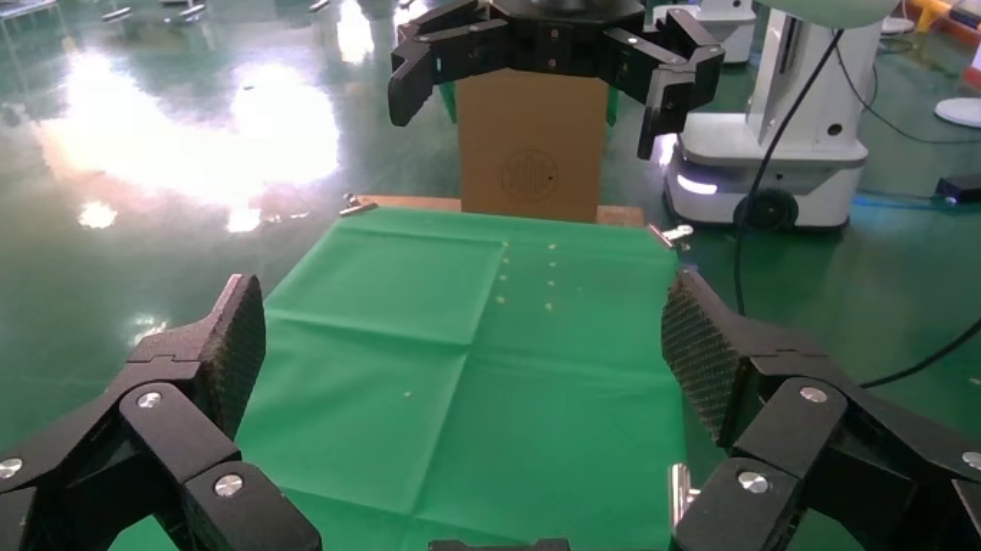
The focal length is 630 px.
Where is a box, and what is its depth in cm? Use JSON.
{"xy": [533, 126], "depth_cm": 167.5}
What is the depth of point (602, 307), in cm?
90.1
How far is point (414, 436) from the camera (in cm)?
70.1
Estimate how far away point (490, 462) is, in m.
0.673
